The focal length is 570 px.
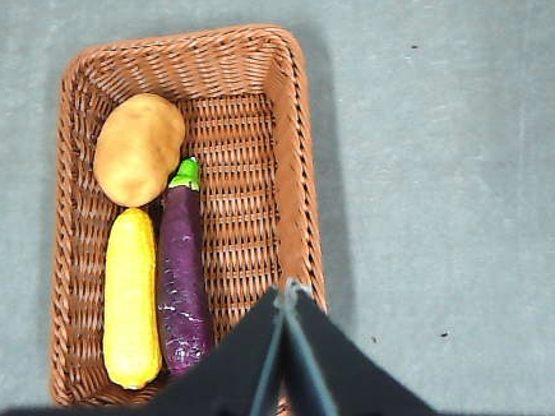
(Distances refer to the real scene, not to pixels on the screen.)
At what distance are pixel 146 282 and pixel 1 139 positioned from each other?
21.7 centimetres

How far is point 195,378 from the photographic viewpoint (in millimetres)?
88

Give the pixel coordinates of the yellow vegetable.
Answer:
(130, 296)

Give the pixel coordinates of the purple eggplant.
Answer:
(181, 274)

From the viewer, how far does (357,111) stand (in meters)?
0.495

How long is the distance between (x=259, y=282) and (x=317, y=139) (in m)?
0.133

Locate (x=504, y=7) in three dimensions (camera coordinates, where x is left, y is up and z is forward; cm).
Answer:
(-20.1, 17.8, 50.1)

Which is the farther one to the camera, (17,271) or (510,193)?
(17,271)

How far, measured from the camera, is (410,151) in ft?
1.577

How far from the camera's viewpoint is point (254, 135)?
488 mm

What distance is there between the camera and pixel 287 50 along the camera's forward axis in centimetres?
44.2

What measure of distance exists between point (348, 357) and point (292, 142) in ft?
1.134

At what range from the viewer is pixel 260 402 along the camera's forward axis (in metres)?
0.088

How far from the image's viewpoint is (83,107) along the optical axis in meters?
0.465

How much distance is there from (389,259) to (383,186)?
0.061m

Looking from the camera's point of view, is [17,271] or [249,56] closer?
[249,56]

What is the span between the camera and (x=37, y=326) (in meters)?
0.484

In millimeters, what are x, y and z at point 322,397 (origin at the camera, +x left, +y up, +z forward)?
(-7, -28, 86)
